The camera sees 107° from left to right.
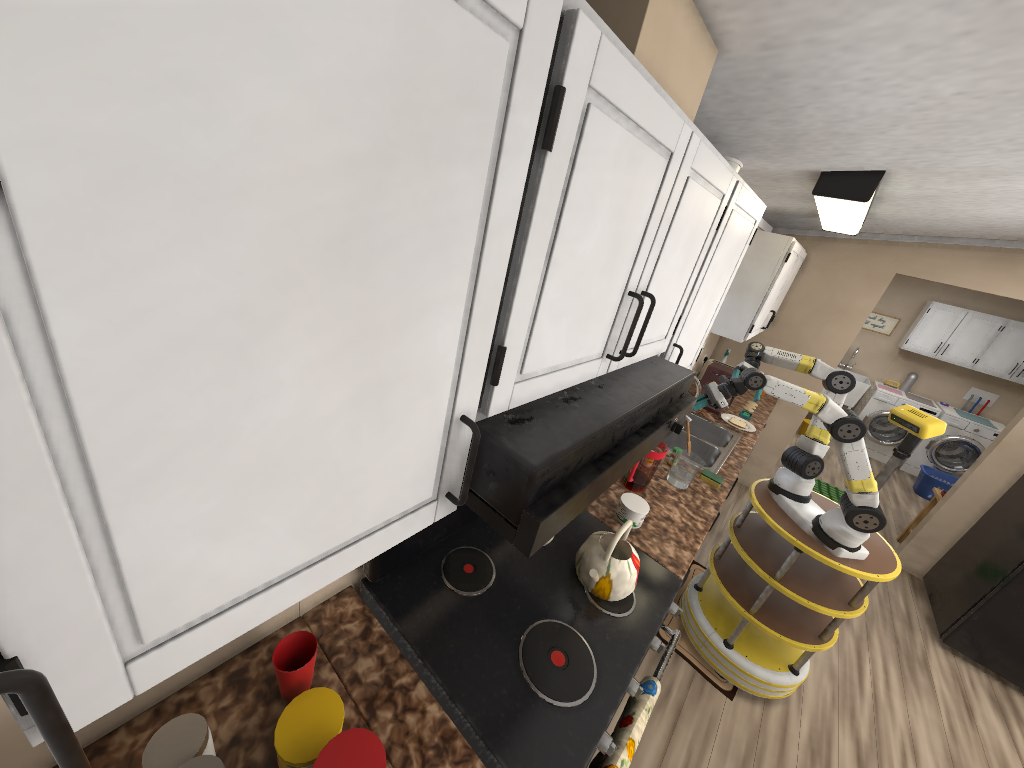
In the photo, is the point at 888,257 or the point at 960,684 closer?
the point at 960,684

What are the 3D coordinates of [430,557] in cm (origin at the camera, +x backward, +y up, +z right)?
(-110.1, -50.2, -23.6)

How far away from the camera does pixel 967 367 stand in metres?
4.38

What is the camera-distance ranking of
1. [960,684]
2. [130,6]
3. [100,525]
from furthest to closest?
[960,684] > [100,525] > [130,6]

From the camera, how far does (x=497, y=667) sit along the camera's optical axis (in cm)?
87.9

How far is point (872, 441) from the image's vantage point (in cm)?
479.3

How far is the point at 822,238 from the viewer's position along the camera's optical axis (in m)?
2.92

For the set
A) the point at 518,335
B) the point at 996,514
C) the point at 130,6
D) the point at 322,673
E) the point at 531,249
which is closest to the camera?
the point at 130,6

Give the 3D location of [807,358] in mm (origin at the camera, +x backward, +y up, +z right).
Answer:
(-1735, 116, 1348)

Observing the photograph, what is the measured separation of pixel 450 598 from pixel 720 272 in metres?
1.23

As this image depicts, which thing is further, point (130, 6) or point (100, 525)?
point (100, 525)

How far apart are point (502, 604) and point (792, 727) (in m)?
1.82

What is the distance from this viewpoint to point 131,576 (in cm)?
27.5

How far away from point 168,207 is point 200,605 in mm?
321

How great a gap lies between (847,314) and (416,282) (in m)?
3.71

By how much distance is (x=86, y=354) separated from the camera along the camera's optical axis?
0.21 metres

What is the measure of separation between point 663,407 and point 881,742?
90.58 inches

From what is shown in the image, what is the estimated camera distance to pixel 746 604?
5.847ft

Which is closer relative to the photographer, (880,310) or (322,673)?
(322,673)

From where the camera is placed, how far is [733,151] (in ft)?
4.27

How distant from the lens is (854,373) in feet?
17.00

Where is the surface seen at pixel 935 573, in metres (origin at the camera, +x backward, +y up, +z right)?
(-2.773, -1.382, 3.088)

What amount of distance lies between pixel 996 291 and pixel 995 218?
1012mm
